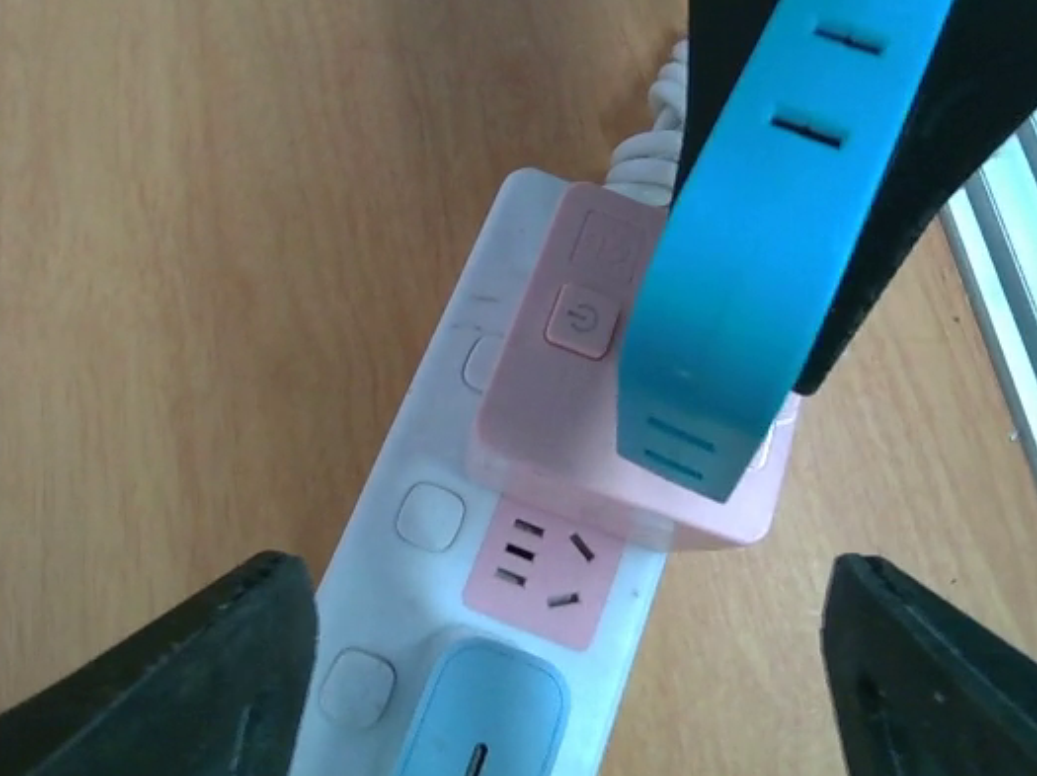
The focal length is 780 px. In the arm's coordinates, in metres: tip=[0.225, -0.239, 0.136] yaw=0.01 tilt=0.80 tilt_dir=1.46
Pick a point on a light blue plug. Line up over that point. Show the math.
Light blue plug: at (488, 721)
Going straight down, the gripper lands at: (521, 597)
Offset right in the picture ≈ -0.007 m
Offset up in the picture ≈ -0.025 m
Picture right, in the arm's axes = (cos(yaw), sin(yaw)) = (cos(0.01), sin(0.01)) = (1.000, 0.010)
Picture up, in the arm's axes = (-sin(yaw), cos(yaw)) = (-0.010, 1.000)
Move = offset right · picture right + offset up · picture up = -0.007 · (1.000, 0.010) + (-0.025) · (-0.010, 1.000) = (-0.007, -0.025) m
Target = tip + move = (0.225, -0.239) + (-0.007, -0.025) = (0.218, -0.264) m
Length of the move = √((-0.007)² + (-0.025)²) = 0.026 m
Lined up to begin with (within 0.02 m)? 0.026 ≥ 0.02, so no
